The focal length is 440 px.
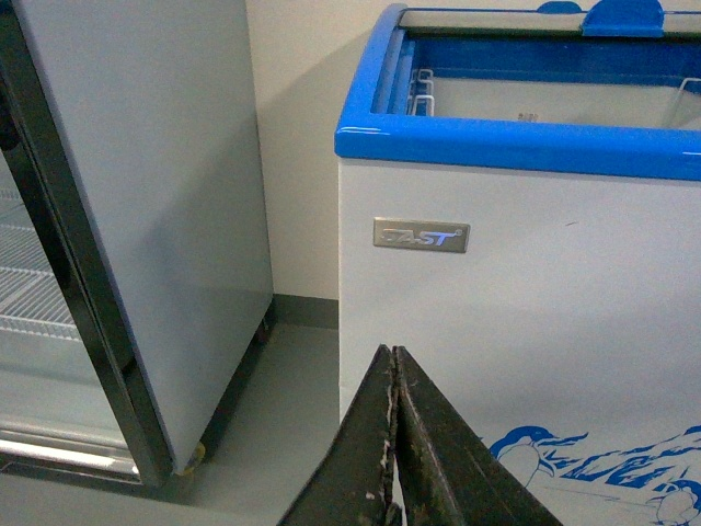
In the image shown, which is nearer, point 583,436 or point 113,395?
point 583,436

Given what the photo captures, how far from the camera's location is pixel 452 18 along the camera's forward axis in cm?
56.8

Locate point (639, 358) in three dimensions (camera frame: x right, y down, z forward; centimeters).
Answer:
(24.9, 7.7, 37.3)

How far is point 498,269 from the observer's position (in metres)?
0.345

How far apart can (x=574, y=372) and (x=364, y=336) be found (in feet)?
0.628

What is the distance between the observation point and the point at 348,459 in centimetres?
6.6

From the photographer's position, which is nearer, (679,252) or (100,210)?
(679,252)

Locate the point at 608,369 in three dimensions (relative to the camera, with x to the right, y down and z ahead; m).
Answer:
(0.229, 0.089, 0.384)

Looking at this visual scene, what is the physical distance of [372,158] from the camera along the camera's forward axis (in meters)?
0.315

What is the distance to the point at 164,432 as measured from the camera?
738 millimetres

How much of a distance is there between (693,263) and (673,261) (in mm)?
15

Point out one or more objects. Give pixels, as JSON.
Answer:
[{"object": "tall grey glass-door cabinet", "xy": [144, 219]}]

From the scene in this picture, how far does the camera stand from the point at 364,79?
0.363 m

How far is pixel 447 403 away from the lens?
0.260 ft

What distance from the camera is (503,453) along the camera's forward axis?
46.8 cm

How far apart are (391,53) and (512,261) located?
0.250 metres

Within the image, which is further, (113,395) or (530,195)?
(113,395)

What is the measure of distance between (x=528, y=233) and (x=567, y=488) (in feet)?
1.097
